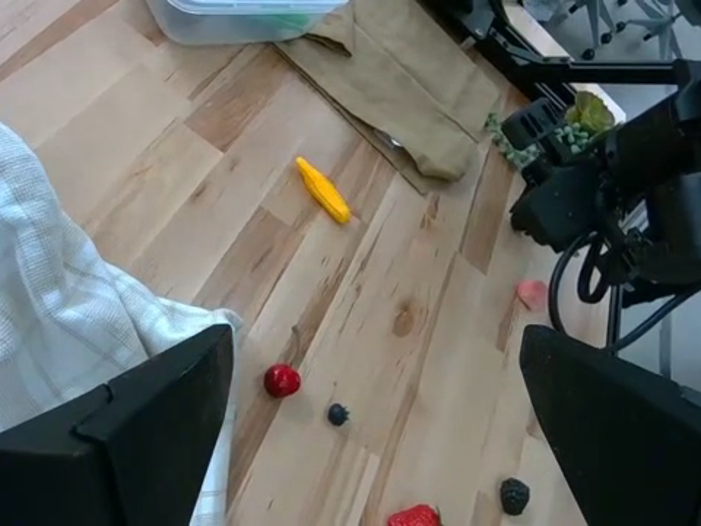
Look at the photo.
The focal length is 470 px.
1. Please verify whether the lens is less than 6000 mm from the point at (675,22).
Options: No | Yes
Yes
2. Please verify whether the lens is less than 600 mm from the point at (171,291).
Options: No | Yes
Yes
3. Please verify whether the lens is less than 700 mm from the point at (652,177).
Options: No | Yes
Yes
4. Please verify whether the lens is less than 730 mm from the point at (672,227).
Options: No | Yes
Yes
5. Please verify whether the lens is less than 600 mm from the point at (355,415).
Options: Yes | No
Yes
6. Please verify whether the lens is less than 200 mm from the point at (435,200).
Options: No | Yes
No
